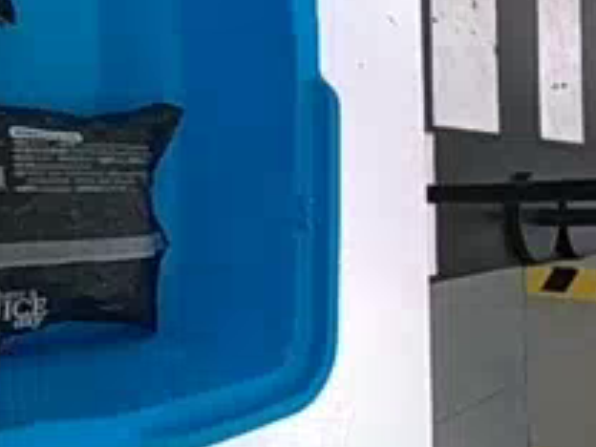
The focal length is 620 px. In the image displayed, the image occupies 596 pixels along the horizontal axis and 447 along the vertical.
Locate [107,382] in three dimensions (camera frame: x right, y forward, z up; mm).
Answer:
(-62, 200, -52)

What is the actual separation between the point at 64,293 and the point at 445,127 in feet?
5.84

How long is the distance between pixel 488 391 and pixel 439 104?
91.6cm

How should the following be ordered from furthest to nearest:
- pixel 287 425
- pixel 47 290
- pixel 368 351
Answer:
pixel 368 351
pixel 287 425
pixel 47 290

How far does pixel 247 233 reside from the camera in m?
0.24

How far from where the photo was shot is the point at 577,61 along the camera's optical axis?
258.3cm

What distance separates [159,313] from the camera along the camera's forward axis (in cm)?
25.7

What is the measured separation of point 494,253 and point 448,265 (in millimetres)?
283

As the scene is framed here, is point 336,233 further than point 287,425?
No

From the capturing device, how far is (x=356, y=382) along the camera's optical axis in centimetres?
37.4

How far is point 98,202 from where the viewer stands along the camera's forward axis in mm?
211

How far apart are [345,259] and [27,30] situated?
0.21 meters

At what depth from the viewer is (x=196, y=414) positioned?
0.664 feet

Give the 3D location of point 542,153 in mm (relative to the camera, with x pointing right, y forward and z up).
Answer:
(889, 2358, 260)

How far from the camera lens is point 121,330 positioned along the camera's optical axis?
0.807 feet

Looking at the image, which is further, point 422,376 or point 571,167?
point 571,167

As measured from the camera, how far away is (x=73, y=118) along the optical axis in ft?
0.69

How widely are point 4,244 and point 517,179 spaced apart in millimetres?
2194

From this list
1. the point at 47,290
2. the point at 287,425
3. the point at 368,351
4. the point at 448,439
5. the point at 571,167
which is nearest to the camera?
the point at 47,290

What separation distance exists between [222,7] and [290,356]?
143 mm

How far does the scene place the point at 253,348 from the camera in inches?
9.44

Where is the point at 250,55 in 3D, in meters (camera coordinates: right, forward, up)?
(-0.019, 0.245, 0.067)
